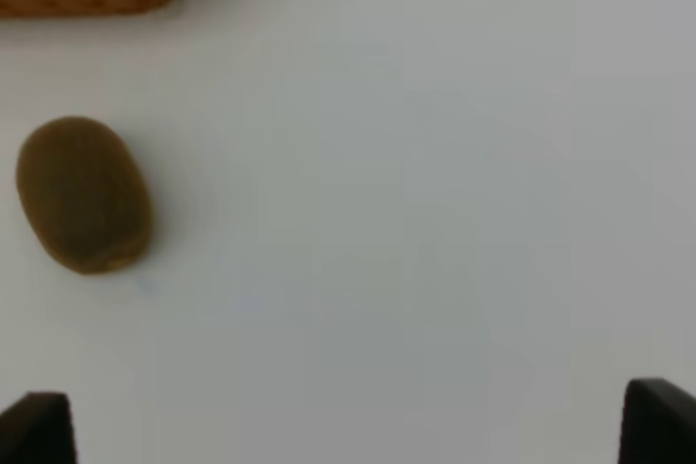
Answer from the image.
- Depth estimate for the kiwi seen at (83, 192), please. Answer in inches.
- The estimated depth of the kiwi seen at (83, 192) from the camera is 13.5 inches.
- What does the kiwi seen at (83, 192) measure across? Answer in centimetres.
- To grasp the kiwi seen at (83, 192), the gripper must open about 5.3 centimetres.
